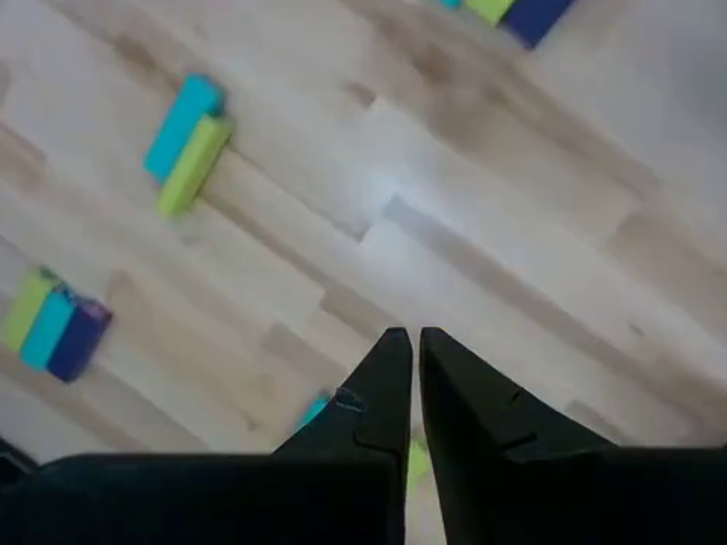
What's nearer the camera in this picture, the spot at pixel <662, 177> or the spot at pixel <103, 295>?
The spot at pixel <662, 177>

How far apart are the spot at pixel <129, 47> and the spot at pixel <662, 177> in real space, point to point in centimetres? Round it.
36 cm

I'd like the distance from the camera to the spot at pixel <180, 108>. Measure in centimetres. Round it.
33 cm

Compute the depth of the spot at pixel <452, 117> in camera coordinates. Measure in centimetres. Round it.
31 cm

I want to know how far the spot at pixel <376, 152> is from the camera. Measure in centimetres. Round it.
32 cm

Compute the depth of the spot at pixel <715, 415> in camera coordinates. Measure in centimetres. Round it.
32 cm

